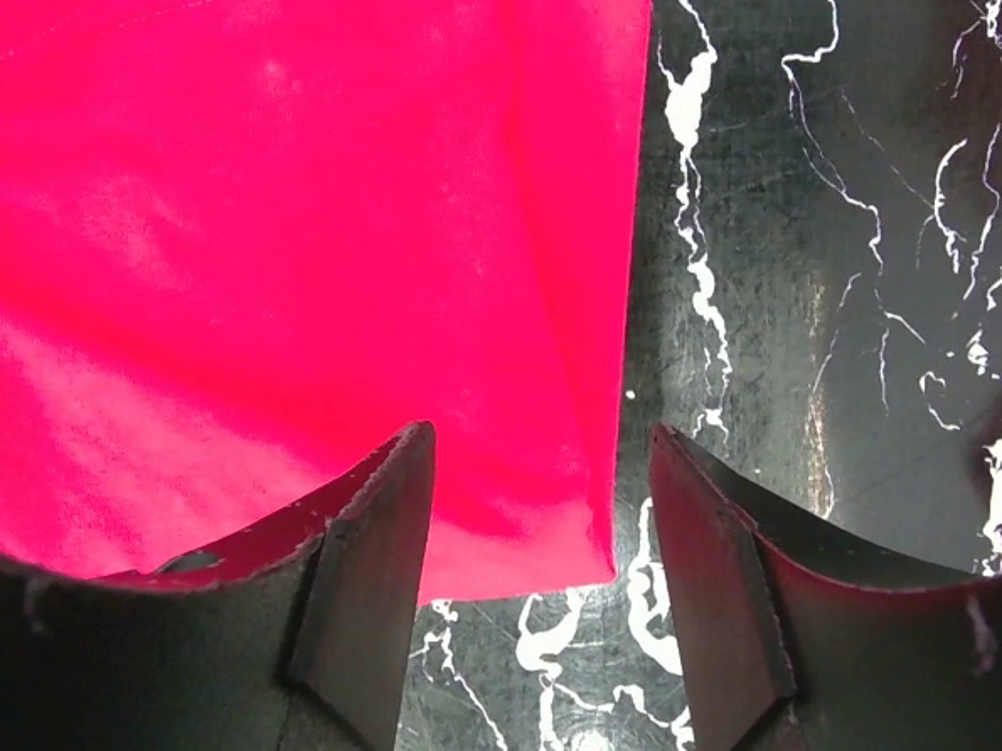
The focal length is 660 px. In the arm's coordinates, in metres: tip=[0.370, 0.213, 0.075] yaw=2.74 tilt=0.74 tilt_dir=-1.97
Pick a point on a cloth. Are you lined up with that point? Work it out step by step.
Cloth: at (320, 182)
Spot straight below the gripper: (540, 401)
Error right in the picture ≈ -0.061 m
Error up in the picture ≈ 0.063 m
Picture right, in the arm's axes = (cos(yaw), sin(yaw)) = (cos(2.74), sin(2.74)) = (-0.920, 0.391)
Picture up, in the arm's axes = (-sin(yaw), cos(yaw)) = (-0.391, -0.920)
Move = error right · picture right + error up · picture up = -0.061 · (-0.920, 0.391) + 0.063 · (-0.391, -0.920) = (0.031, -0.082) m
Target = tip + move = (0.370, 0.213) + (0.031, -0.082) = (0.401, 0.131) m
Length of the move = √(0.031² + (-0.082)²) = 0.088 m
Lined up (within 0.02 m)? 0.088 ≥ 0.02, so no
